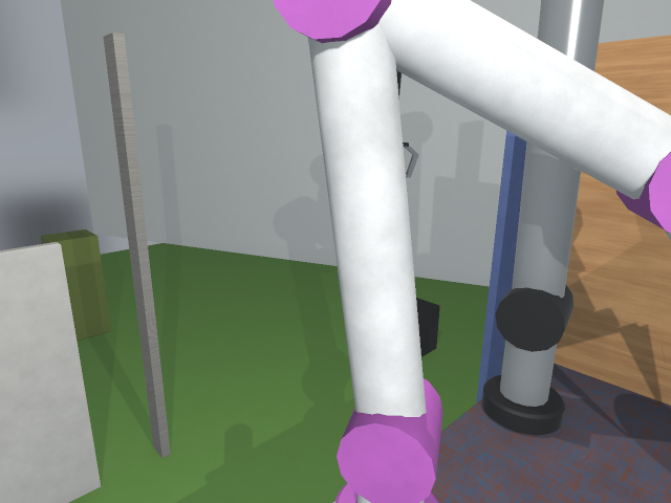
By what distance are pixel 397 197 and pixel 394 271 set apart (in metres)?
0.065

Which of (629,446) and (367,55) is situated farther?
(629,446)

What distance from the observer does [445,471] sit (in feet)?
1.980

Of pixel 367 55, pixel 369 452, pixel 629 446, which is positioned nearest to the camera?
pixel 367 55

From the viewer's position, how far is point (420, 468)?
40.9cm

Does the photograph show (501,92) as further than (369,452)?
No

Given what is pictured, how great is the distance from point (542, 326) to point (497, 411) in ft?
0.520

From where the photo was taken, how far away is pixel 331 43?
0.349 meters

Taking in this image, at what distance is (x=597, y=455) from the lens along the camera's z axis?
64.0 centimetres

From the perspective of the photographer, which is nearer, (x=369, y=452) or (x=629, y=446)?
(x=369, y=452)

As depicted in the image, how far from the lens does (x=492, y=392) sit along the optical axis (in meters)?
0.722

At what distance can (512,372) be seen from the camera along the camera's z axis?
69.2cm

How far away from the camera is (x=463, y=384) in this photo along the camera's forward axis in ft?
7.329

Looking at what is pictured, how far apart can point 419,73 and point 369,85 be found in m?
0.051

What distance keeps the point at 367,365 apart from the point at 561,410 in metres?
0.431

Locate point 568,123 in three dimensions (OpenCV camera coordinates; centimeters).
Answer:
(18.9, -10.4, 36.9)

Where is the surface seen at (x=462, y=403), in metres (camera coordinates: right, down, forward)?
(0.586, 0.703, 2.075)

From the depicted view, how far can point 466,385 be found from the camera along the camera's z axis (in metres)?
2.225

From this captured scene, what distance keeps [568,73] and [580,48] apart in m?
0.250

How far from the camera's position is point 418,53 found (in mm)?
358

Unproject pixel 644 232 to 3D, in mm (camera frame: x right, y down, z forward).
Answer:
(498, -31, 738)

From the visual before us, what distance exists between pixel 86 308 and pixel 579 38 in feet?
9.063

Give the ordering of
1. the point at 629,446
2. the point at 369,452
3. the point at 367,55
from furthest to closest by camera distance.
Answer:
the point at 629,446 → the point at 369,452 → the point at 367,55
